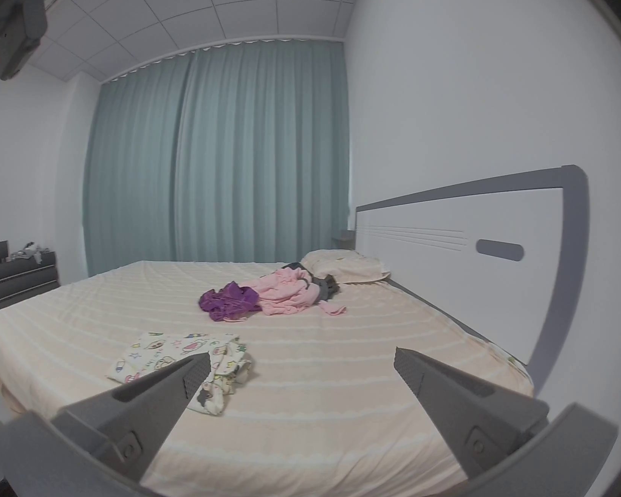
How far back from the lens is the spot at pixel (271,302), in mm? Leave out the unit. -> 679
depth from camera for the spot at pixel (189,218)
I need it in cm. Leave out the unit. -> 172.3
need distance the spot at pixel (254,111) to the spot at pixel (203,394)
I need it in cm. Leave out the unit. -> 217.2
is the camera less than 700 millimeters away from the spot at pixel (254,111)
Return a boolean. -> False
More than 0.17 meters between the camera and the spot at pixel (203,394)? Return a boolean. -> True
